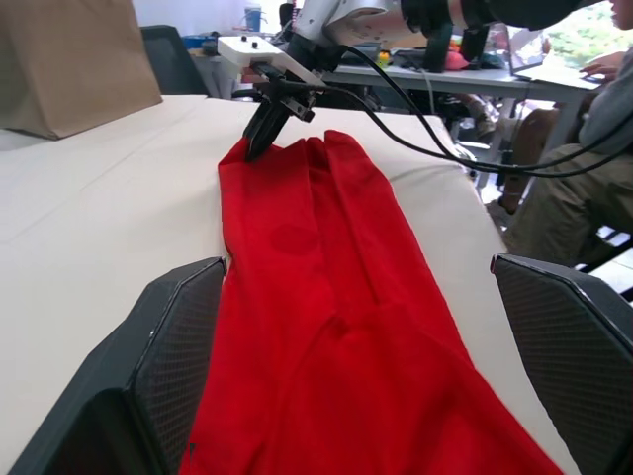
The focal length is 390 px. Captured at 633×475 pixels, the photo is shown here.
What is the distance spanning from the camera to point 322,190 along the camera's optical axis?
1.209 feet

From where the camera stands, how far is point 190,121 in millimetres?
601

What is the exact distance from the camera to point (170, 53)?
3.341ft

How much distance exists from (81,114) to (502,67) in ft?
3.60

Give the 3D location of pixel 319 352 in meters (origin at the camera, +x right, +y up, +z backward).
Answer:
(0.002, -0.062, -0.208)

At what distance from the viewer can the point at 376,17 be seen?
0.35 meters

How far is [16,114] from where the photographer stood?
48.2cm

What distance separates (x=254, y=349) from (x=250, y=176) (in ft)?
0.71

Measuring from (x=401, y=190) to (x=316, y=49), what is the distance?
6.49 inches

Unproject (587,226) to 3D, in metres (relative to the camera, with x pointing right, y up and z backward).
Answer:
(0.690, 0.028, -0.984)

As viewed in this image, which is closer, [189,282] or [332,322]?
[189,282]

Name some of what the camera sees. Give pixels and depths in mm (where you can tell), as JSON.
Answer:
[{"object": "seated person", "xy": [573, 168]}, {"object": "cloth", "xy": [336, 326], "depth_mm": 225}]

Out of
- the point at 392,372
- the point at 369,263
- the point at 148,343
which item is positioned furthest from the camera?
the point at 369,263

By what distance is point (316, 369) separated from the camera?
0.20 meters

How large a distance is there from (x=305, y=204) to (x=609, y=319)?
28.4 cm

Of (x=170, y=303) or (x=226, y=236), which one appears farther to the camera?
(x=226, y=236)

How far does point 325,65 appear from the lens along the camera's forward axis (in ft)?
1.33

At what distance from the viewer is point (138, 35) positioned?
59.9cm
